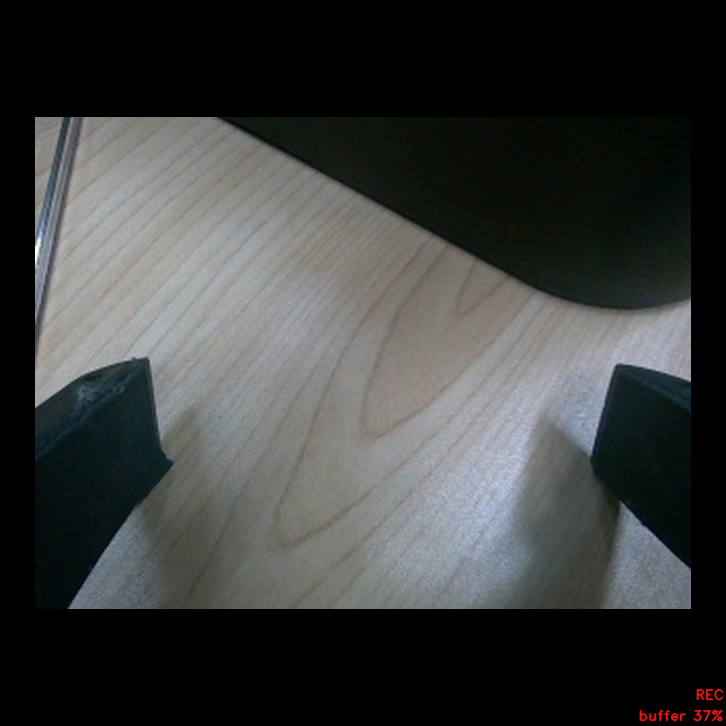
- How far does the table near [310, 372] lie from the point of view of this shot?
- 0.10 metres.
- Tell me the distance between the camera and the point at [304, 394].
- 0.10 metres.
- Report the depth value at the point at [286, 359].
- 0.10 metres.
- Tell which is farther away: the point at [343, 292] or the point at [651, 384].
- The point at [343, 292].
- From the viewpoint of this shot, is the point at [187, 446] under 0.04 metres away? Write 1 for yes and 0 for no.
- 0
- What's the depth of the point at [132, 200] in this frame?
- 0.12 metres.
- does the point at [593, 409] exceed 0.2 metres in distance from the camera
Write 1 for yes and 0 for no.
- 0
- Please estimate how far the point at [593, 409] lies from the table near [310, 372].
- 0.06 metres.
